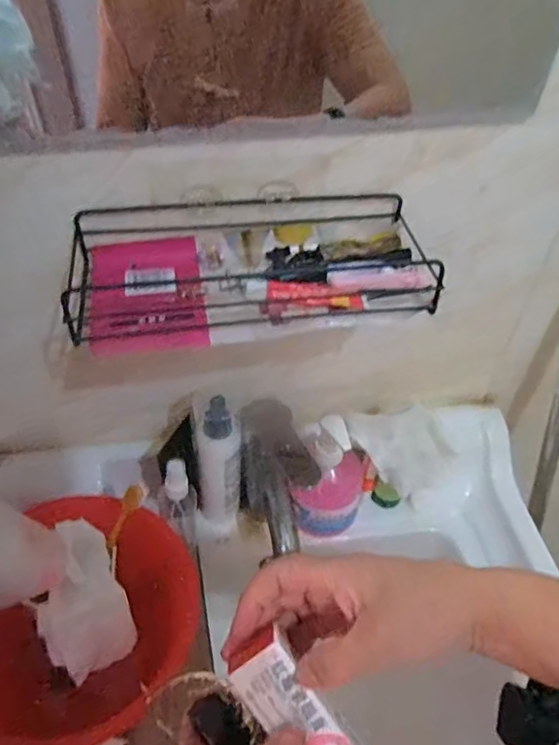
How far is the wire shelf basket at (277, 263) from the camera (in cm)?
43.7
